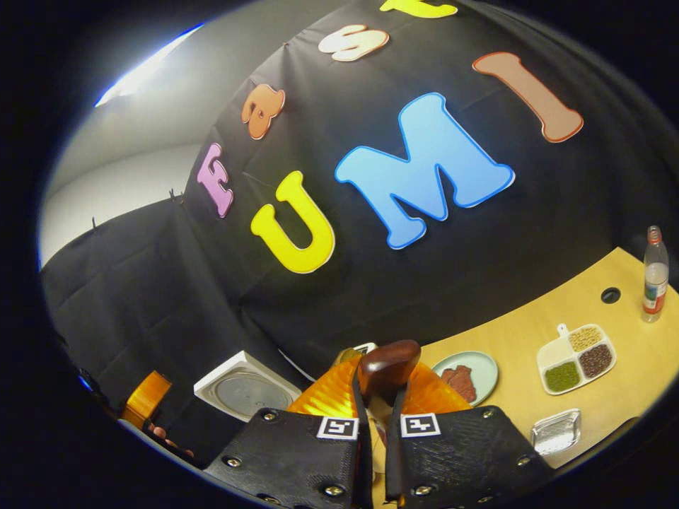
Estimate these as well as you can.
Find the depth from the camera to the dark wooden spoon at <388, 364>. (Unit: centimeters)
8.8
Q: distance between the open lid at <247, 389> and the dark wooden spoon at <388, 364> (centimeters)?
48.4
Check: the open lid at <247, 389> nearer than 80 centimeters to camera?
yes
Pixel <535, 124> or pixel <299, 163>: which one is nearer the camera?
pixel <535, 124>
